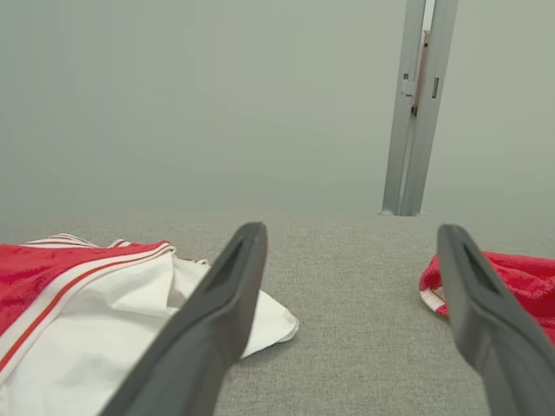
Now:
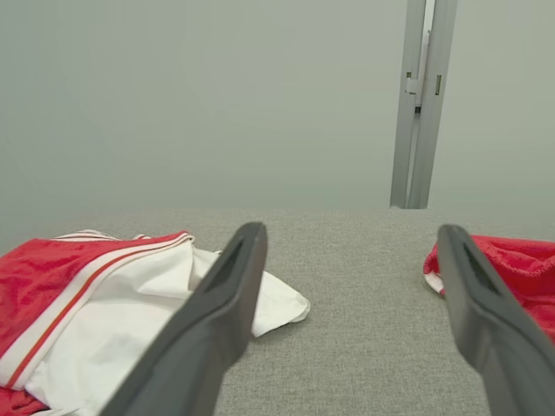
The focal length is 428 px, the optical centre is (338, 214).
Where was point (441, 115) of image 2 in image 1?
[437, 119]
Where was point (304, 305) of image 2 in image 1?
[292, 324]
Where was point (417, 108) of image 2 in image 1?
[413, 110]
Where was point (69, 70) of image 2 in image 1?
[52, 60]
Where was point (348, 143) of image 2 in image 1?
[342, 145]
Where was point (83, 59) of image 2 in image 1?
[67, 49]
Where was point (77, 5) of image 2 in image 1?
out of view
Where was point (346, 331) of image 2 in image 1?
[337, 353]
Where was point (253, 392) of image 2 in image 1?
out of view
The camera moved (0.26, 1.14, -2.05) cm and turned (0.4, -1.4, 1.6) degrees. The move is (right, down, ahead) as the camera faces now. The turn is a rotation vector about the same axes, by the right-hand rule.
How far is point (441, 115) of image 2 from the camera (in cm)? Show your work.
In image 1: (437, 119)
Lens distortion: small
Without the rotation = (437, 119) rotated by (-0.4, 1.4, -1.6) degrees = (445, 119)
Shift in x = 445 − 441 = 4 px, too small to triangulate
Estimated depth ≈ 78.9 cm
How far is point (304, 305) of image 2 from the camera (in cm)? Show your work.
In image 1: (292, 324)
Lens distortion: small
Without the rotation = (292, 324) rotated by (-0.4, 1.4, -1.6) degrees = (306, 328)
Shift in y = 328 − 305 = 23 px
Pixels from centre = 328 − 214 = 114 px
Depth = (focal length × move down − pixels from centre × move ahead) ÷ shift = (428 × 1.14 − 114 × (-2.05)) ÷ 23 = (487.92 − (-233.7)) ÷ 23 = 721.62 ÷ 23 = 31.4 cm
